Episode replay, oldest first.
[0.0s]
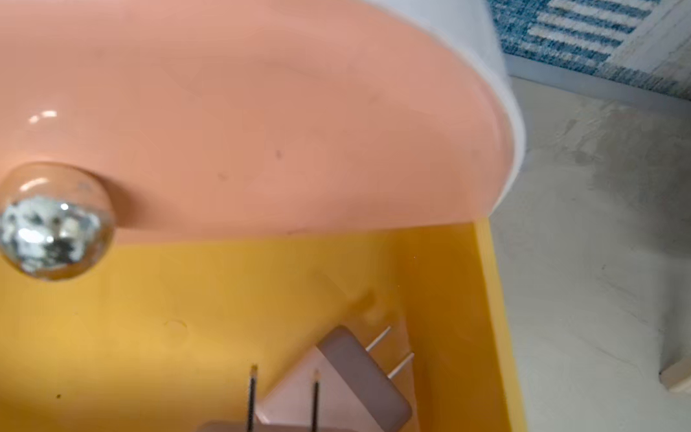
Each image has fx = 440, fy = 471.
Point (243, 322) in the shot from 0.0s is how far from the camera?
185 millimetres
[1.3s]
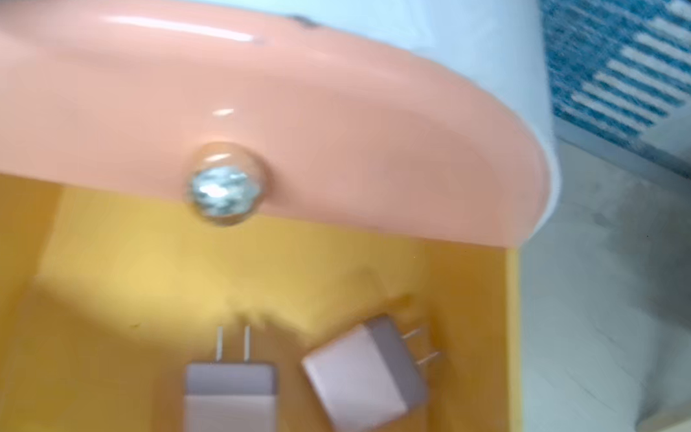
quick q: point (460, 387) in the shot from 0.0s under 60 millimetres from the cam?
No
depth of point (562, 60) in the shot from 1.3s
421 millimetres
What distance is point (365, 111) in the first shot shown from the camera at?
80 millimetres
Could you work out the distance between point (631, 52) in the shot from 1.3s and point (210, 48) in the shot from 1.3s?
399 millimetres
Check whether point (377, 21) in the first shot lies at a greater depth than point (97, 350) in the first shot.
No
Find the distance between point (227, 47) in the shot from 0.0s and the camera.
62 millimetres
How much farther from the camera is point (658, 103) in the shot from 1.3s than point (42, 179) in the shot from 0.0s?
345 millimetres
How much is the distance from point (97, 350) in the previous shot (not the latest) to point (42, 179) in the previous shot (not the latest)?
124 millimetres
